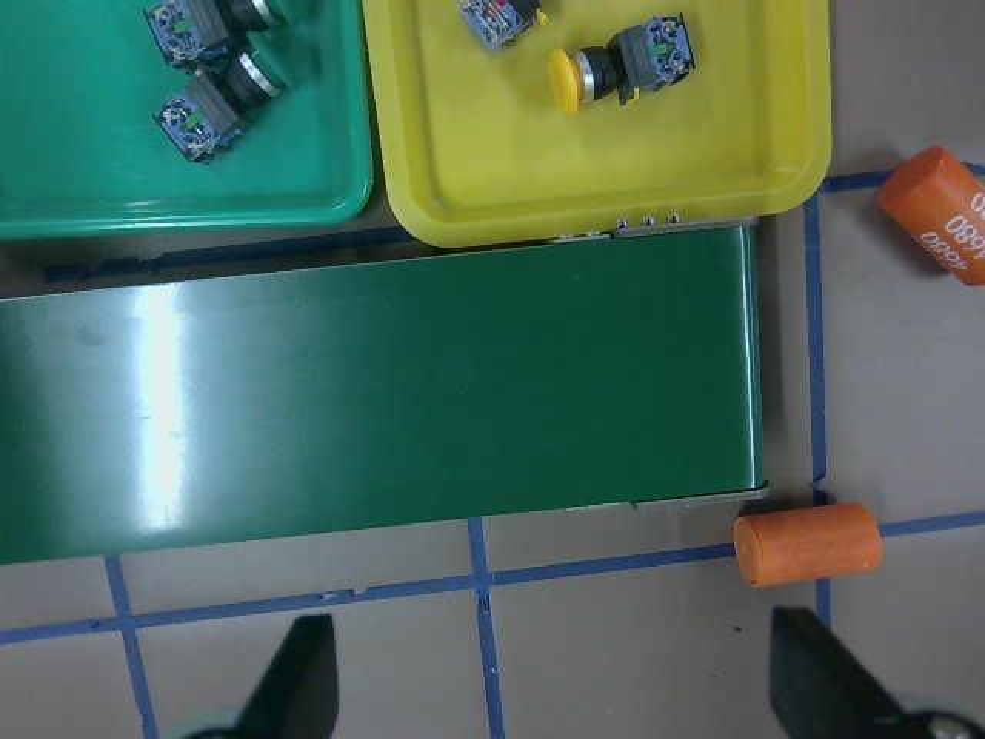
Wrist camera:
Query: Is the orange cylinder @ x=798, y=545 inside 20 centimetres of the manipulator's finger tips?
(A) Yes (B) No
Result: (B)
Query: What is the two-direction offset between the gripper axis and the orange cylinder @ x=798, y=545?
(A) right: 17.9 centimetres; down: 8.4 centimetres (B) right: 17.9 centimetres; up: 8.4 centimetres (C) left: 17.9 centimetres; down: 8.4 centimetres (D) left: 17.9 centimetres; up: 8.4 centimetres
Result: (A)
